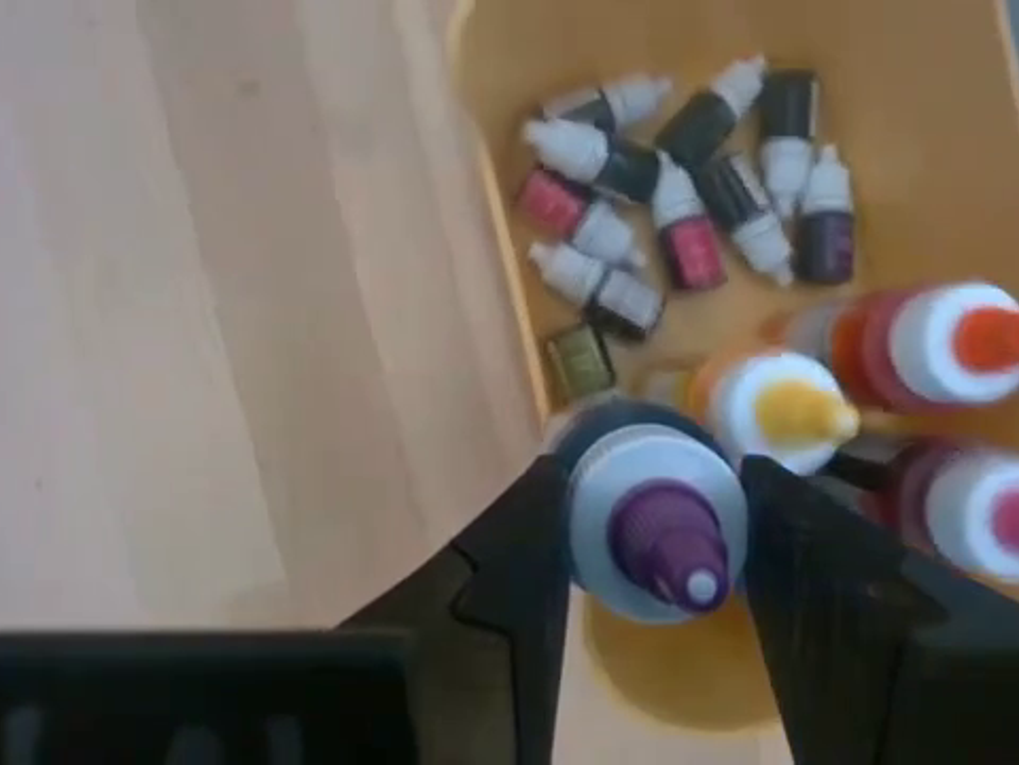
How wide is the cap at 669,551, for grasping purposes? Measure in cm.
1.4 centimetres
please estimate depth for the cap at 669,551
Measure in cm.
8.3 centimetres
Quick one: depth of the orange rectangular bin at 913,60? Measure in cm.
20.6 centimetres
